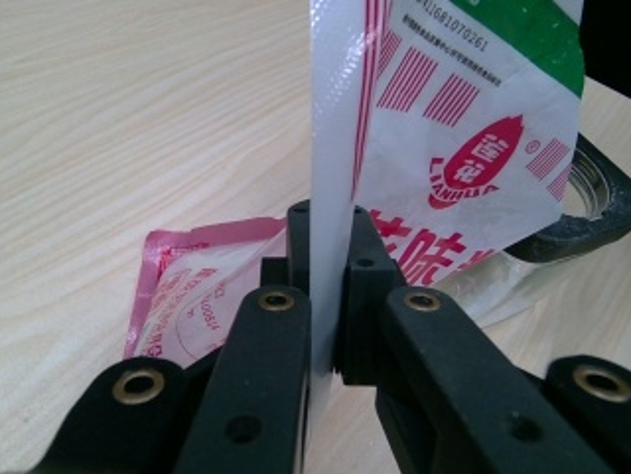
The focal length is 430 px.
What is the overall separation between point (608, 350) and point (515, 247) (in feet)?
0.417

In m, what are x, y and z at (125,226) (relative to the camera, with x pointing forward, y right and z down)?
(0.219, -0.100, -0.006)

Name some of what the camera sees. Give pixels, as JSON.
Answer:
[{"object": "bag", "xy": [458, 149]}]

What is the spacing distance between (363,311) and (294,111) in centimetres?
25.1

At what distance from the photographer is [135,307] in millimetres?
192

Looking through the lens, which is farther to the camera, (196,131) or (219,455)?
(196,131)

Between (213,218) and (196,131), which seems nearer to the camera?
(213,218)

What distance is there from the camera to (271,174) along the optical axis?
0.264m

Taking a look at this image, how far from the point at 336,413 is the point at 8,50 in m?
0.319

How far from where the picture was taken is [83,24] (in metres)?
0.322

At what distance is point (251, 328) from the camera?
2.62 inches

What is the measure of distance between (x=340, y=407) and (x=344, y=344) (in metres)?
0.115

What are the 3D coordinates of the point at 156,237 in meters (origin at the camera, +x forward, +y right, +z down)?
(0.214, -0.081, 0.001)

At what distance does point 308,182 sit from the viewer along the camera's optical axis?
0.877 ft

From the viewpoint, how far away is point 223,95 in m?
0.304

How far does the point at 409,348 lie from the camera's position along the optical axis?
0.065 meters

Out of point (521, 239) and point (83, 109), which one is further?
point (83, 109)

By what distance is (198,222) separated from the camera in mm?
231
